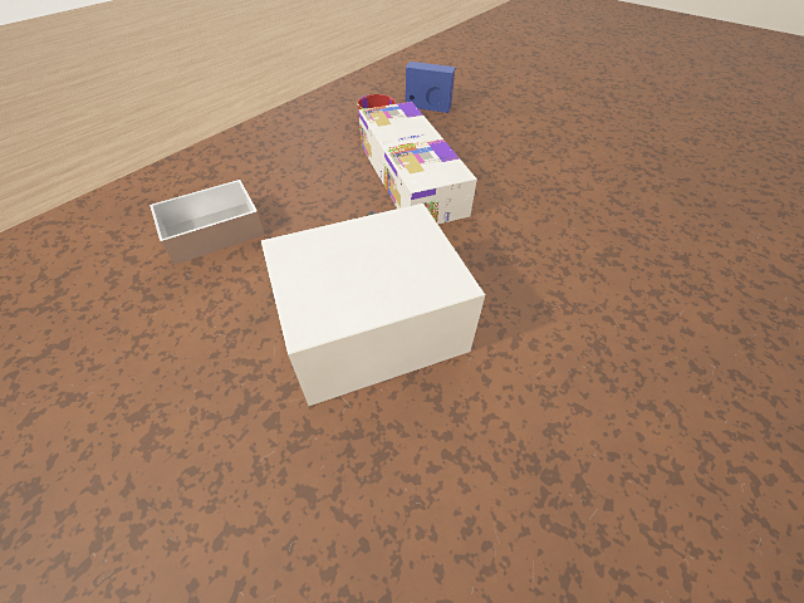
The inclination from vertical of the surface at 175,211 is 0 deg.
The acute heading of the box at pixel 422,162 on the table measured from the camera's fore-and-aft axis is 21 deg.
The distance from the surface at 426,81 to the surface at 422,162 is 231 mm.
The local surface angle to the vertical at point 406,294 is 90 deg.
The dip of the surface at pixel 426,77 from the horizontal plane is 89 deg.
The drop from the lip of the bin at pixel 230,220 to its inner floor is 29 mm.
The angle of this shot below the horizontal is 51 deg.
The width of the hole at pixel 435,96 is 28 mm.
